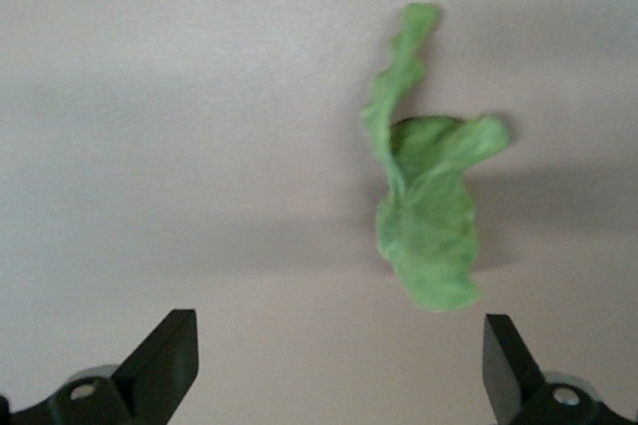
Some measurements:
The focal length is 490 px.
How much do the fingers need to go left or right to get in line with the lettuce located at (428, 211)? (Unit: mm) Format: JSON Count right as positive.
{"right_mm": 39}

